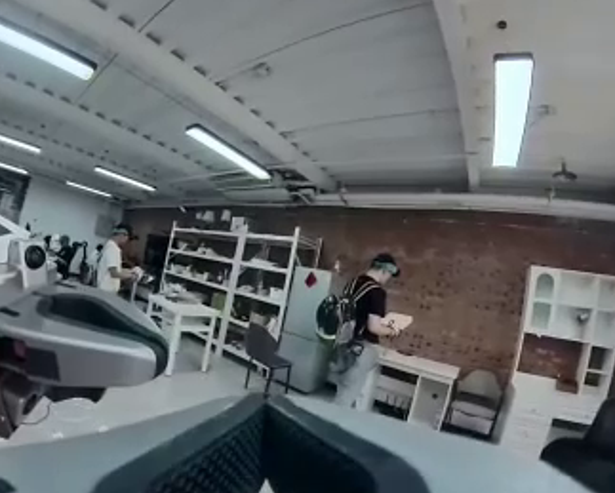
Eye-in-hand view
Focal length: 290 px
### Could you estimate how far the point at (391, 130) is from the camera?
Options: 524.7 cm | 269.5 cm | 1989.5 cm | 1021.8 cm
269.5 cm

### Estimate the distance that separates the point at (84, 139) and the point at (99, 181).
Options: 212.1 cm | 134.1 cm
134.1 cm

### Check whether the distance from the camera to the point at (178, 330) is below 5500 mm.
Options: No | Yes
Yes

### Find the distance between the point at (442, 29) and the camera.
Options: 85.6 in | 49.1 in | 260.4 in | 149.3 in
49.1 in

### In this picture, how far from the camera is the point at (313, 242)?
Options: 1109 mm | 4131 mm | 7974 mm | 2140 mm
4131 mm

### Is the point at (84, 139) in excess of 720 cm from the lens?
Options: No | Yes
No

